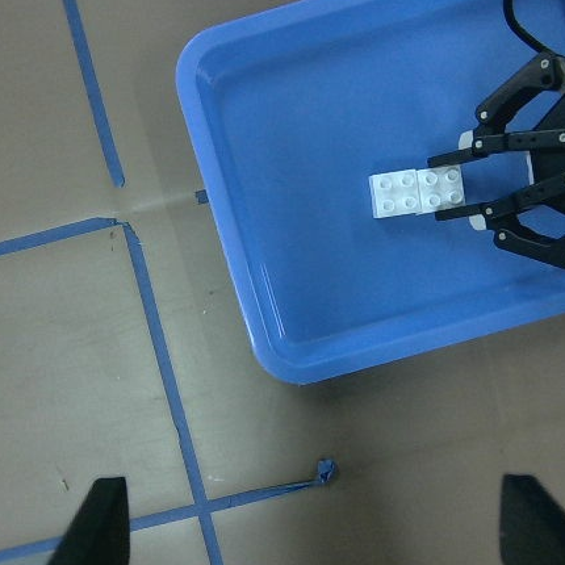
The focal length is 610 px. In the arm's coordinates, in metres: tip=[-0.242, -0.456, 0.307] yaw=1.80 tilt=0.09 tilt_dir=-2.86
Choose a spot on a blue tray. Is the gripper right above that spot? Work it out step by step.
Blue tray: at (312, 96)
Where the gripper would land: (291, 327)
Offset right in the picture ≈ 0.020 m
Offset up in the picture ≈ 0.177 m
Picture right, in the arm's axes = (cos(yaw), sin(yaw)) = (cos(1.80), sin(1.80)) = (-0.227, 0.974)
Picture up, in the arm's axes = (-sin(yaw), cos(yaw)) = (-0.974, -0.227)
Move = offset right * picture right + offset up * picture up = 0.020 * (-0.227, 0.974) + 0.177 * (-0.974, -0.227) = (-0.177, -0.021) m
New position = tip + move = (-0.242, -0.456) + (-0.177, -0.021) = (-0.419, -0.477) m
Length of the move = sqrt((-0.177)^2 + (-0.021)^2) = 0.178 m
Lined up (within 0.02 m)? 0.178 >= 0.02, so no
